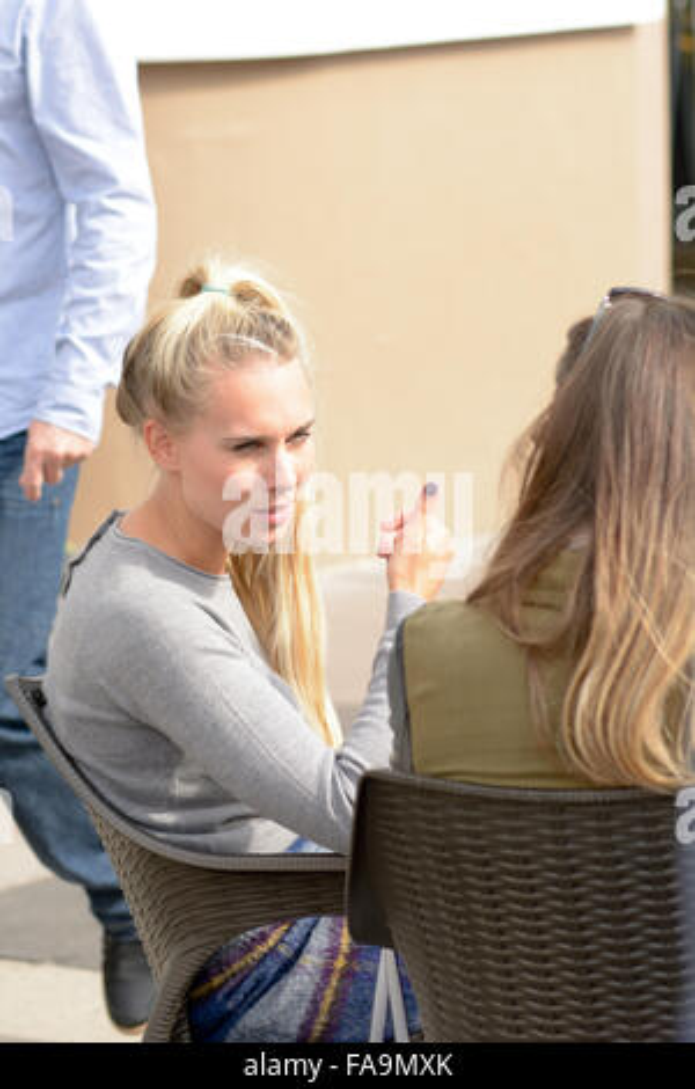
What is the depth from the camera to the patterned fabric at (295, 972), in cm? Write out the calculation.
Opposite edges: (190, 988), (376, 985)
True size across the view ~ 22.1 cm
Size in the image = sqrt((376 - 190)**2 + (988 - 985)**2) = 186 px
Focal length ~ 3710 px
Depth = focal length * true size / size in the image = 3710 * 22.1 / 186 = 440.8 cm
